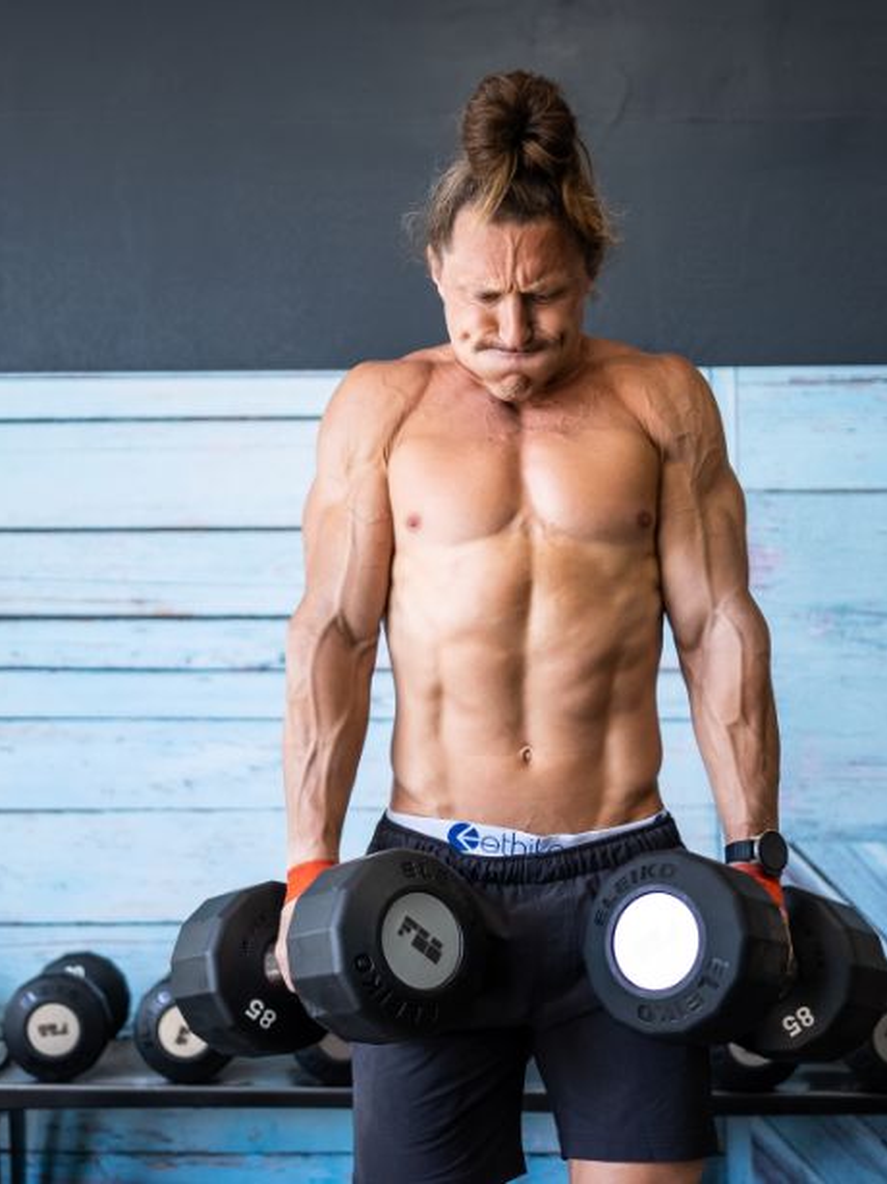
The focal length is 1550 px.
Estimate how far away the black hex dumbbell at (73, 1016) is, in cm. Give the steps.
Edge pixels: (108, 958), (24, 1070)
Actual size ≈ 23.7 cm
Apparent size = √((108 - 24)² + (1070 - 958)²) = 140 px
Depth = focal length · actual size / apparent size = 1550 · 23.7 / 140 = 262.4 cm
